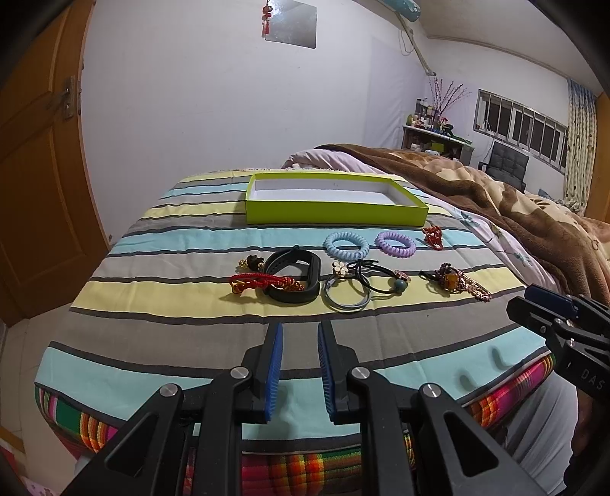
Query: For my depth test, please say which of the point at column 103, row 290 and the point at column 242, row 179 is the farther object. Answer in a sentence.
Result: The point at column 242, row 179 is the more distant one.
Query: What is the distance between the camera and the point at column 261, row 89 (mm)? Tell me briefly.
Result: 1115 mm or so.
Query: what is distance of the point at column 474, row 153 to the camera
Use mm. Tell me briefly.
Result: Roughly 1855 mm.
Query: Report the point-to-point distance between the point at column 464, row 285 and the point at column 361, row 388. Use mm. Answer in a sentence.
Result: It's about 231 mm.
